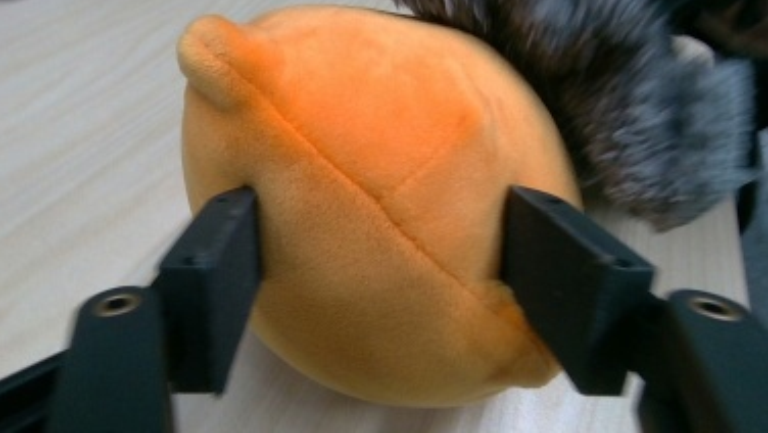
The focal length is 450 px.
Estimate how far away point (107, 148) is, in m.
0.231
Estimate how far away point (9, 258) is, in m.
0.182
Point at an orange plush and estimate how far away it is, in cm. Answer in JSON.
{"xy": [360, 111], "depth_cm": 8.6}
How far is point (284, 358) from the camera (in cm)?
10.4
